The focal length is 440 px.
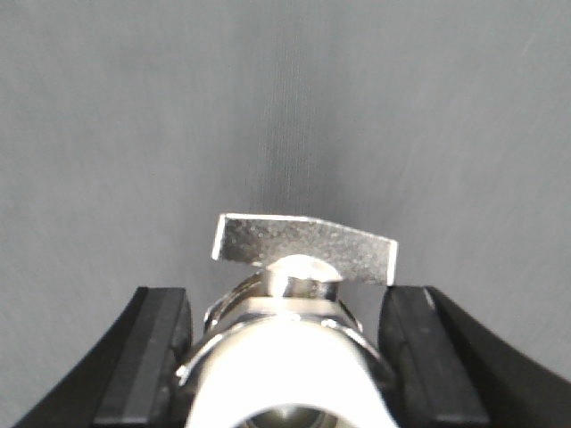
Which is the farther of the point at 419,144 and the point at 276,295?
the point at 419,144

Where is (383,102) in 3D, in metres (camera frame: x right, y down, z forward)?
(0.086, -0.085, 0.383)

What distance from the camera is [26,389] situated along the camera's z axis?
31.2 centimetres

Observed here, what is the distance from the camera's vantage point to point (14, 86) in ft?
1.257

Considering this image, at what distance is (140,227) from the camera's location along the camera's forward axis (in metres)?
0.348

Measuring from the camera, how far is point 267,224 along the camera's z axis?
110mm

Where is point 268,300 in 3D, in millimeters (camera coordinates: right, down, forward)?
(-4, 24, 105)

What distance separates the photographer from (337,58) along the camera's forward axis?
1.295 ft

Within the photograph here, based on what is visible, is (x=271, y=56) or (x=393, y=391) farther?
(x=271, y=56)

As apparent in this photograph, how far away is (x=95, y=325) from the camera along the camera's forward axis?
32.6 cm

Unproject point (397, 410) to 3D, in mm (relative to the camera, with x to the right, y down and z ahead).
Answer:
(23, 42, 89)

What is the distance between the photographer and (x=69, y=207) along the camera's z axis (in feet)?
1.155

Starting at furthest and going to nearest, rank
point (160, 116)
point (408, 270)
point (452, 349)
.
1. point (160, 116)
2. point (408, 270)
3. point (452, 349)

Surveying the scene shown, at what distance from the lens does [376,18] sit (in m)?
0.408

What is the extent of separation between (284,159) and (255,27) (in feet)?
0.431

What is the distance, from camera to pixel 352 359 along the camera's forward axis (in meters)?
0.088

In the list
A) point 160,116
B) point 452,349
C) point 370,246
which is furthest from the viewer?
point 160,116

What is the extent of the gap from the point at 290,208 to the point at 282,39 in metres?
0.158

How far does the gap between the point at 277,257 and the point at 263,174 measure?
0.254 m

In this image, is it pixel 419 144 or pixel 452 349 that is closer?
pixel 452 349

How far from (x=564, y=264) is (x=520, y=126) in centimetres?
11.9

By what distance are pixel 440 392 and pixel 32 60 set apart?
0.428 m

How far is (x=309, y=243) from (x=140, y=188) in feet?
0.905
